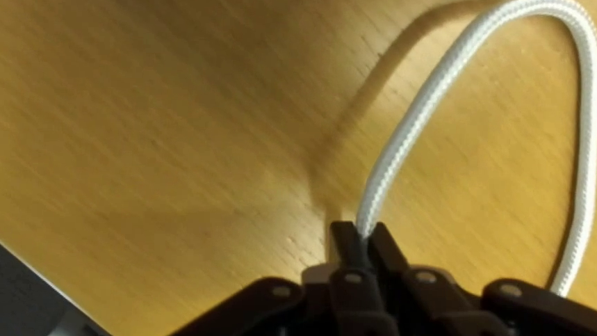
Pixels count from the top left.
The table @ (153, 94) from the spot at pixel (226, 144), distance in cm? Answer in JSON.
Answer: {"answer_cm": 3.1}
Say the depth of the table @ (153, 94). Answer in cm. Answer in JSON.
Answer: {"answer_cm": 18.0}
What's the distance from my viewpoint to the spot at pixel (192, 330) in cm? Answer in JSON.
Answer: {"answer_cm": 10.2}
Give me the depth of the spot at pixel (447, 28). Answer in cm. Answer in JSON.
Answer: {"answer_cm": 17.6}
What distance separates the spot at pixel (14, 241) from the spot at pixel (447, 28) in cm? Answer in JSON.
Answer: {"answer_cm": 18.1}
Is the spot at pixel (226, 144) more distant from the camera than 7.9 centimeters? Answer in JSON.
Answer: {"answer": true}
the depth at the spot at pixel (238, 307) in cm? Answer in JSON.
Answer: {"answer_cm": 11.1}
